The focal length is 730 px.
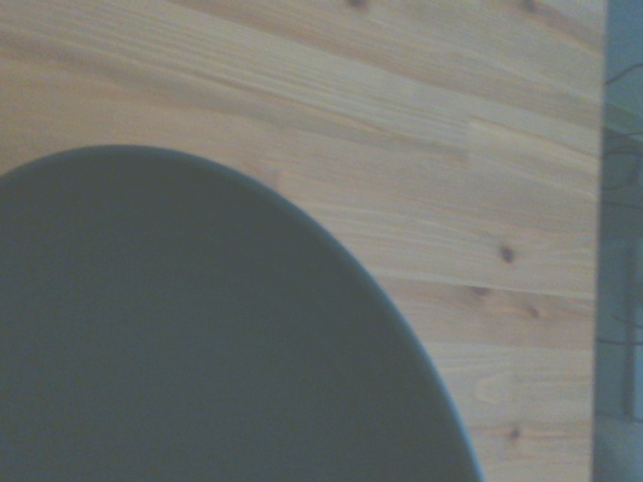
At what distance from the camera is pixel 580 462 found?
2.096 ft

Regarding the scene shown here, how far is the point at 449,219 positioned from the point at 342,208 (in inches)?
4.21

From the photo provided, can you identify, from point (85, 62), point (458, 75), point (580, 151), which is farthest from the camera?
point (580, 151)

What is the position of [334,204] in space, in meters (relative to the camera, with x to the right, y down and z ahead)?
(0.009, -0.025, 0.498)

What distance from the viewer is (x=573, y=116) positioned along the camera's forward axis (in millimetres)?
683

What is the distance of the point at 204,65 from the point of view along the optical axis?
1.477 ft

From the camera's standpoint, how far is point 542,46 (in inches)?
25.99

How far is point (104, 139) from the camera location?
411 mm

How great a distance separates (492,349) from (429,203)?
0.130 m

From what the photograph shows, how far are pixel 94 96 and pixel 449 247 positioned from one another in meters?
0.284

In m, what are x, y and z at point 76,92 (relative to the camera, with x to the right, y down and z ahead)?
(-0.134, -0.082, 0.406)

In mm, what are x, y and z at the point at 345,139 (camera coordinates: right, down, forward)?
(16, -71, 510)

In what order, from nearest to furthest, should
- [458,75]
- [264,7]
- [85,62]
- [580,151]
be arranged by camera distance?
1. [85,62]
2. [264,7]
3. [458,75]
4. [580,151]

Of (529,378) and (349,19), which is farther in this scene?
(529,378)

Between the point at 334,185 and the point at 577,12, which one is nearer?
the point at 334,185

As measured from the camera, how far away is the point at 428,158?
559 mm

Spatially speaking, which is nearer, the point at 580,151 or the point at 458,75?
the point at 458,75

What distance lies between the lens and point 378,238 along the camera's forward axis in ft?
1.705

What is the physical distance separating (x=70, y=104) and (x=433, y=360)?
1.001 feet

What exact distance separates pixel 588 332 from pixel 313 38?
37.1 cm

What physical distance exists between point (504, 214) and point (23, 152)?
0.380 meters

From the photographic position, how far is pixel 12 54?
0.389 meters

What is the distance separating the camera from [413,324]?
53.2cm
